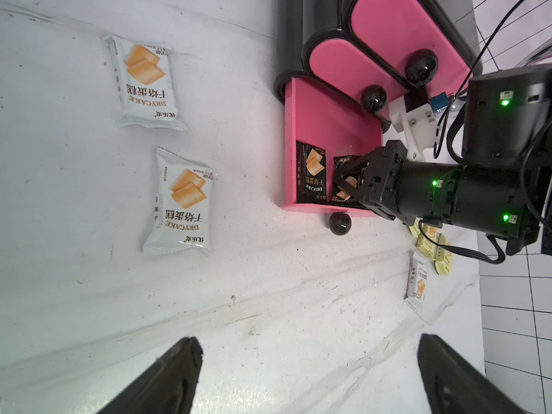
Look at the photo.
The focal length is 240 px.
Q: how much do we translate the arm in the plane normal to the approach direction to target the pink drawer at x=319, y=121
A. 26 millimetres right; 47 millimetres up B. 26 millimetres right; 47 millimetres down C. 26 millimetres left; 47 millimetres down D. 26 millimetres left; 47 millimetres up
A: A
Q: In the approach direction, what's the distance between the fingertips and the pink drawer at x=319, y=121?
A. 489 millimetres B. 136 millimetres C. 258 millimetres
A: C
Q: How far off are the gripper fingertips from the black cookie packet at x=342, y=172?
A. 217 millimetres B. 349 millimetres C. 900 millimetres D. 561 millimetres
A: A
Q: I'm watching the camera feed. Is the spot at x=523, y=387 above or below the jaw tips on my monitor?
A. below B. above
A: A
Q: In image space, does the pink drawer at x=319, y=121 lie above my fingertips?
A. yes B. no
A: A
